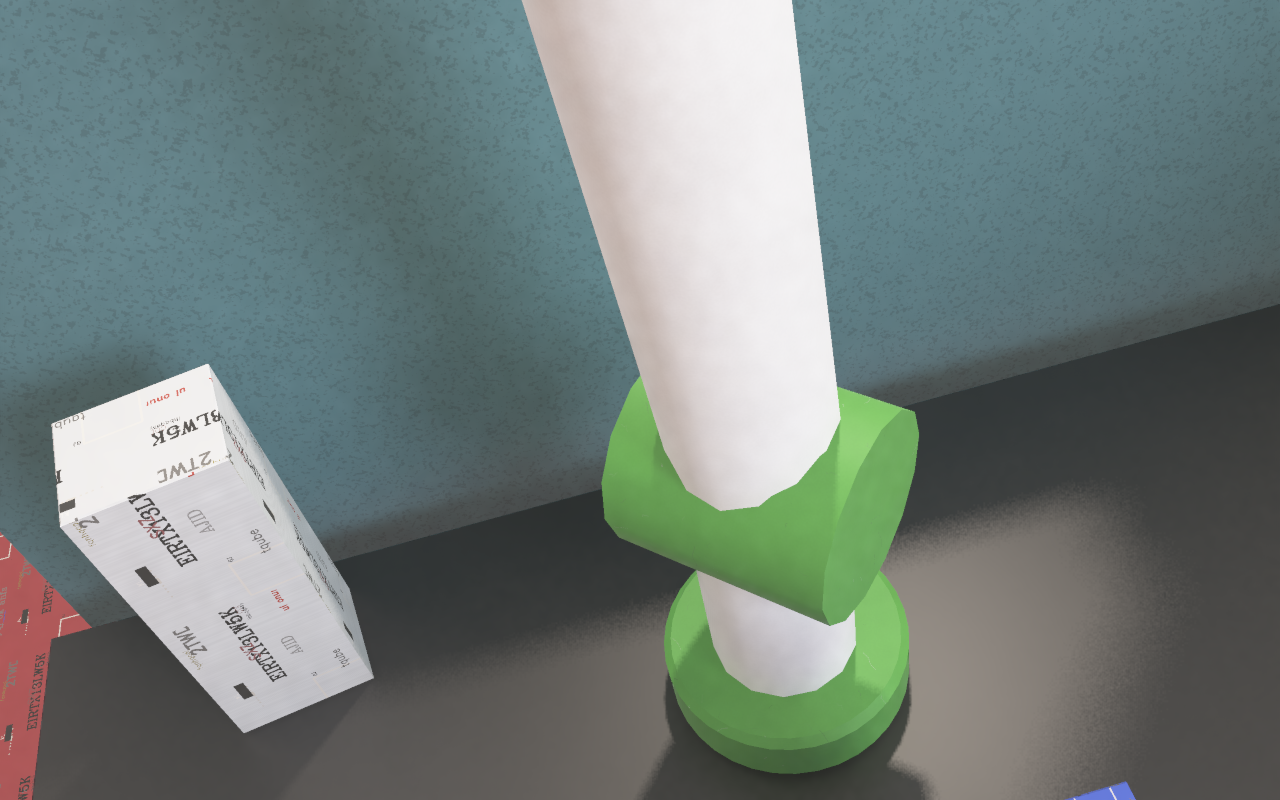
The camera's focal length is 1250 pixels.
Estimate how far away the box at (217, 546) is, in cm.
60.9
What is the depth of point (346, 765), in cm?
66.0
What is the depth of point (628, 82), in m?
0.324
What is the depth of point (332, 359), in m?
0.698
